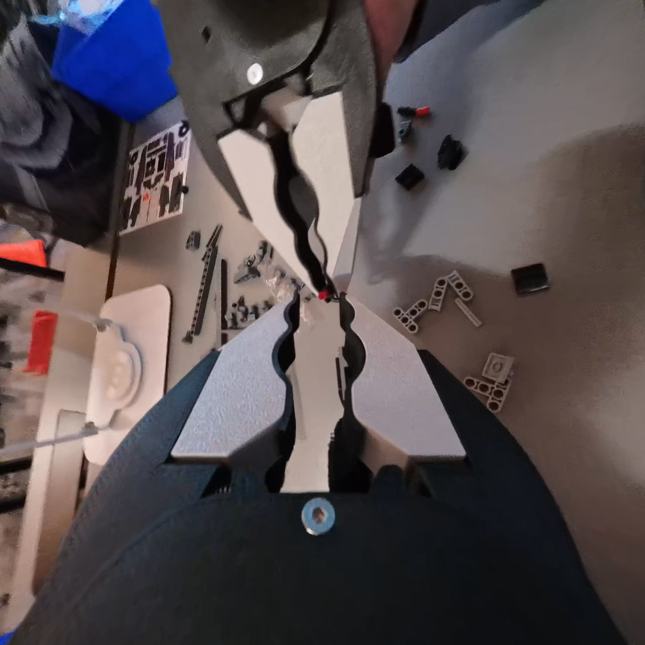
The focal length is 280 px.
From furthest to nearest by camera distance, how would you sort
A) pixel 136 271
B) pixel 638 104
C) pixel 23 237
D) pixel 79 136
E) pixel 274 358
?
pixel 23 237 → pixel 79 136 → pixel 136 271 → pixel 638 104 → pixel 274 358

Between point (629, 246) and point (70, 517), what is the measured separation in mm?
643

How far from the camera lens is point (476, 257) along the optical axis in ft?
0.630

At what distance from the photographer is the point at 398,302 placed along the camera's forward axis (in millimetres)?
213

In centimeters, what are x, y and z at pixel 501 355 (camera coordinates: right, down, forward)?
(10.9, 2.0, 16.8)

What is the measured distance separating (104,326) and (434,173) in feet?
1.395

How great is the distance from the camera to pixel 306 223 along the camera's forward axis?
0.177 m

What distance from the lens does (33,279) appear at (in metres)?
2.677

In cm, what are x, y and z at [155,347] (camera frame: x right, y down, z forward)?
(-20.7, 3.2, 34.1)

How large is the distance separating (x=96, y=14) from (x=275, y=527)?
1.867ft

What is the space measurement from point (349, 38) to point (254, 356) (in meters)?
0.119

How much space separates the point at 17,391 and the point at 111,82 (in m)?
3.294

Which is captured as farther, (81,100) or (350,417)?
(81,100)

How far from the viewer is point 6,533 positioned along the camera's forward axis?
211.9 centimetres

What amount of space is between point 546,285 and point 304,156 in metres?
0.159

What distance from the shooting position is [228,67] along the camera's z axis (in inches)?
4.47

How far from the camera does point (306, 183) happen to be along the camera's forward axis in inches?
6.76

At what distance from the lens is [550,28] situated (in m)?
0.194

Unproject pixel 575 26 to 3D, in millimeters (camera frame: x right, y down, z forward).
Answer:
(169, -198, 187)

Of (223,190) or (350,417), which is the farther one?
(223,190)

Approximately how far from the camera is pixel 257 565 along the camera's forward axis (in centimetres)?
4.3

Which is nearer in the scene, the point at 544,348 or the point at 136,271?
the point at 544,348

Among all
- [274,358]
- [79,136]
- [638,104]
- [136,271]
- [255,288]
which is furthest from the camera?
[79,136]
